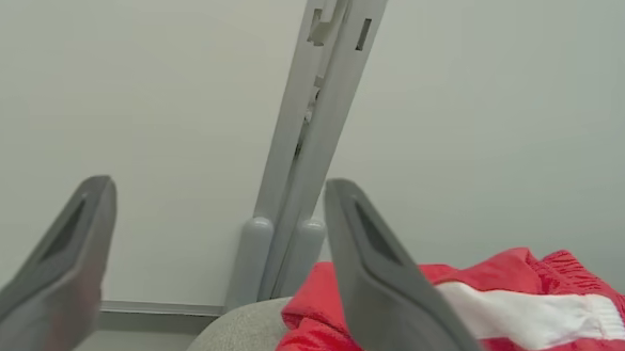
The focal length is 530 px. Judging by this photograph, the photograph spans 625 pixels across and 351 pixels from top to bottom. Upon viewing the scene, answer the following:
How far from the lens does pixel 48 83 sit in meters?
0.50

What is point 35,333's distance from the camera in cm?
7.0

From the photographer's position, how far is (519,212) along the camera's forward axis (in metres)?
0.77

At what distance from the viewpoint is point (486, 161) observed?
710mm

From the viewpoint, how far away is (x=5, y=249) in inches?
23.09

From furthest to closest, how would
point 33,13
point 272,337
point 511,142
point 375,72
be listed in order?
point 511,142 → point 375,72 → point 33,13 → point 272,337

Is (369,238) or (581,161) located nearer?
(369,238)

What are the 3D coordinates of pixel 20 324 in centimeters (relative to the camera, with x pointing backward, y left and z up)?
(-6.9, 4.1, -2.2)

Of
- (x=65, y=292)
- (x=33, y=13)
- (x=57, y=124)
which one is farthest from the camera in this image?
(x=57, y=124)

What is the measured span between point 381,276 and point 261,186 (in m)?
0.56

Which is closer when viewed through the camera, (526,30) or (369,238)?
(369,238)

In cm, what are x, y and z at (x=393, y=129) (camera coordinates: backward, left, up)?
(-64.9, -9.3, 5.5)

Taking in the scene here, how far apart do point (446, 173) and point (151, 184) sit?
366 mm

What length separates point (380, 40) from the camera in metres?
0.59

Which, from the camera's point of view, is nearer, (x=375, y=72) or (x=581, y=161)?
(x=375, y=72)

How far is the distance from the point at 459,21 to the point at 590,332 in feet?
1.40

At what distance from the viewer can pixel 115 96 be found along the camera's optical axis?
53.1 centimetres

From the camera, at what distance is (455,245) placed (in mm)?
773

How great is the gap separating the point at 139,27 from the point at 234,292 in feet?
1.23

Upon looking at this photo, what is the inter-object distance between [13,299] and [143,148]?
1.712ft

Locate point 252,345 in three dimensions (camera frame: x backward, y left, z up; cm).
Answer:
(-36.5, 4.1, -11.7)

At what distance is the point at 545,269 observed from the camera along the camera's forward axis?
0.28 metres

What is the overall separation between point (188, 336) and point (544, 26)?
1.981ft
